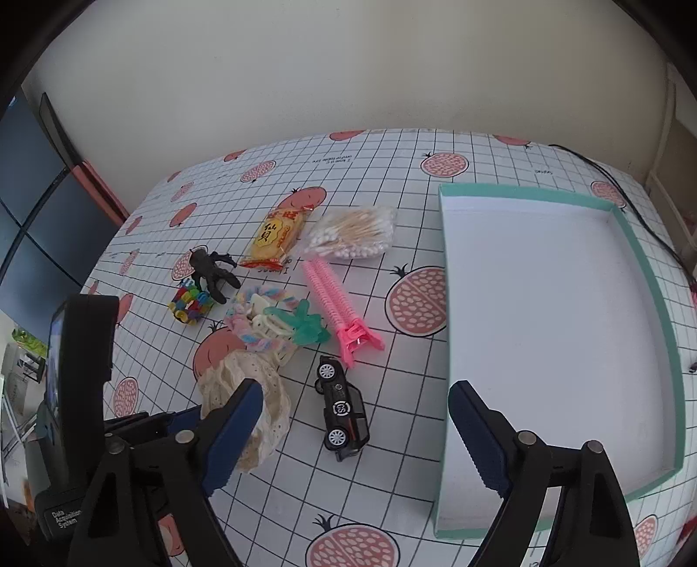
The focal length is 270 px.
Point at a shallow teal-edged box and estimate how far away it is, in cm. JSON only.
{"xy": [448, 189], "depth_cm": 23.8}
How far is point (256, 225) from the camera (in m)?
0.33
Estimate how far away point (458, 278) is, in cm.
21.1
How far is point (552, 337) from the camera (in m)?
0.17
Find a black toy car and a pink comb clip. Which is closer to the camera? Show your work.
Black toy car: pixel (347, 434), depth ≈ 14.7 cm
Pink comb clip: pixel (352, 331), depth ≈ 19.2 cm
Depths: 14.7 < 19.2
Answer: black toy car
